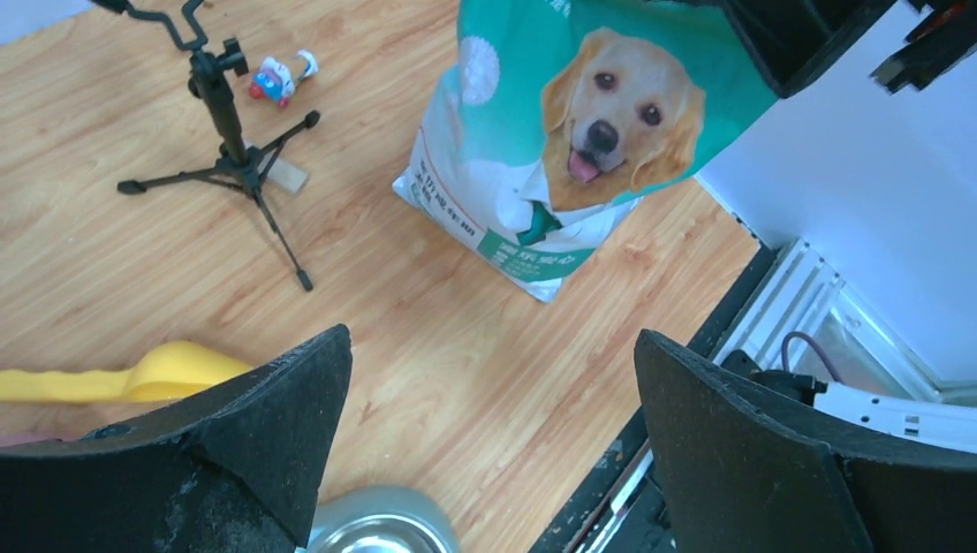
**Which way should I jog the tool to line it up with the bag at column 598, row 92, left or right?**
Right.

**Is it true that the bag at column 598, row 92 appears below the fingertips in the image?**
No.

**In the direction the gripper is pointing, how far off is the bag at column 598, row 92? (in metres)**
Approximately 0.211 m.

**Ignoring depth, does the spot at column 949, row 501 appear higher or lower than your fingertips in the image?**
Lower.

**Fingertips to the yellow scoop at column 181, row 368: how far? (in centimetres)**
Approximately 34.8 cm.

